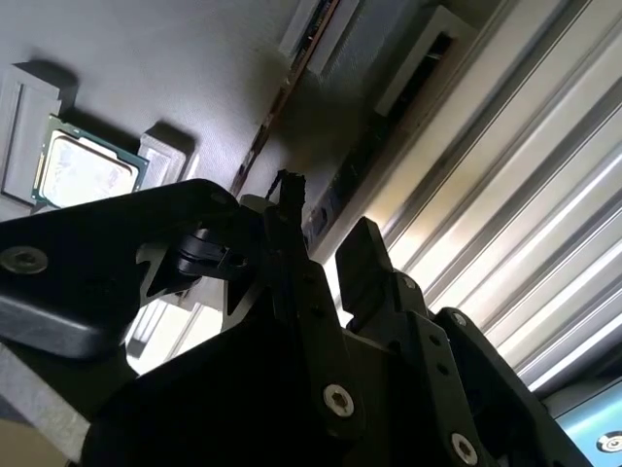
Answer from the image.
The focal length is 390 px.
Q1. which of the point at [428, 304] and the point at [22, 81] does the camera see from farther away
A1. the point at [428, 304]

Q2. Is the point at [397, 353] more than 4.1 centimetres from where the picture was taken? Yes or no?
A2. yes

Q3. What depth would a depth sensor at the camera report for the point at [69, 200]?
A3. 15.1 centimetres

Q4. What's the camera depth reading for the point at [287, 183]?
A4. 13.5 centimetres

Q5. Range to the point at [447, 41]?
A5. 11.8 centimetres

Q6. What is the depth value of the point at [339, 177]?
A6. 16.0 centimetres

